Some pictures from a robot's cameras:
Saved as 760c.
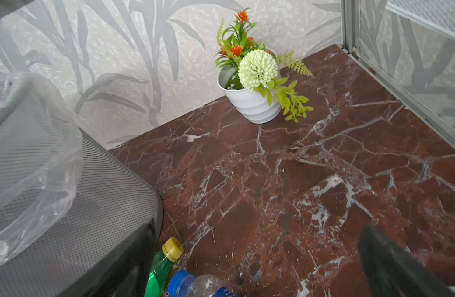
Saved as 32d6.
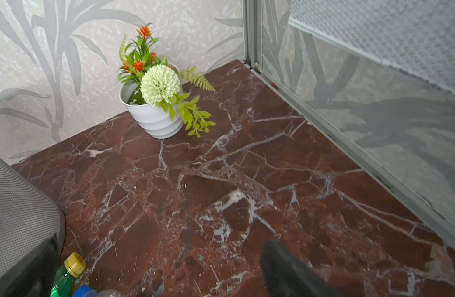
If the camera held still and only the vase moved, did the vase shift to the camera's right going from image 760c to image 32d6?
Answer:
no
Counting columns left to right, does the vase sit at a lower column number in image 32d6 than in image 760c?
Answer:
yes
